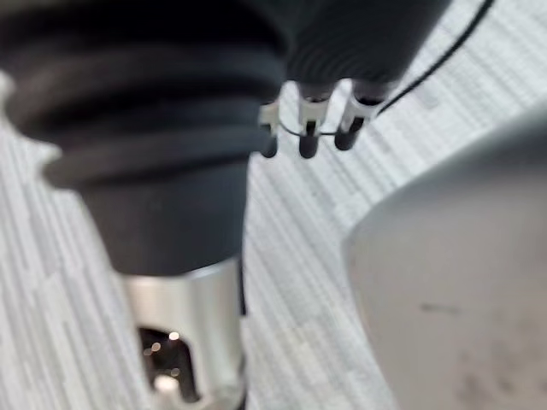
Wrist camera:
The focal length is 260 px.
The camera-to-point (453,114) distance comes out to 52.2cm.
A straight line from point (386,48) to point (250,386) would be 65.4cm long.
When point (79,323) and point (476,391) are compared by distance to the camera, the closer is point (476,391).
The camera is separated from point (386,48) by 6.8cm.
